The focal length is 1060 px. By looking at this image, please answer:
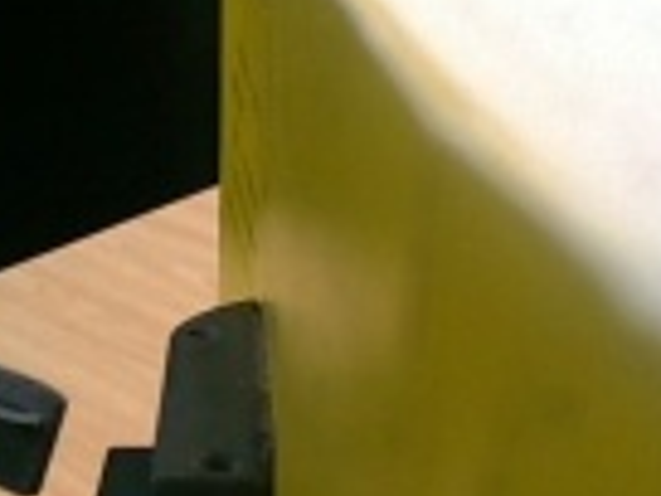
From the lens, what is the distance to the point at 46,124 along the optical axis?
1470 mm

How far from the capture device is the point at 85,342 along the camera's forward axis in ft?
1.684

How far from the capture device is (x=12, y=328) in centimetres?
53.1

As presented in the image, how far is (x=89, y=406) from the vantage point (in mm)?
458

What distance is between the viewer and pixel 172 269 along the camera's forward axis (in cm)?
59.0

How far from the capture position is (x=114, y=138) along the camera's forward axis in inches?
61.71

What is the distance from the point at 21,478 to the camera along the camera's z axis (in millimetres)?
214
